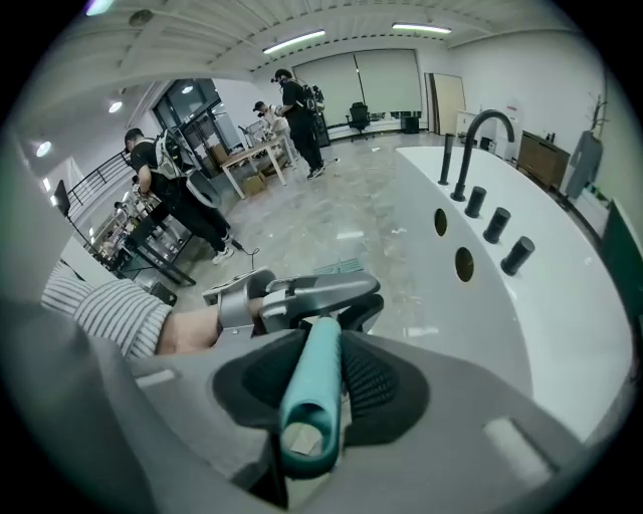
camera proximity pixel (x=376, y=178) vs pixel (x=347, y=250): pixel (x=347, y=250)
measured depth of pixel (x=279, y=198) (feet): 7.0
pixel (x=405, y=177) to pixel (x=414, y=282) straight line (feet): 2.1
range to pixel (x=340, y=211) (feet): 4.9
depth at pixel (x=414, y=282) (feet): 2.7
pixel (x=304, y=223) depth from viewpoint (feet): 5.0
pixel (x=405, y=177) distance from viewpoint (feet): 2.6
straight-line distance pixel (x=376, y=178) to pixel (x=347, y=250) (feet): 4.2
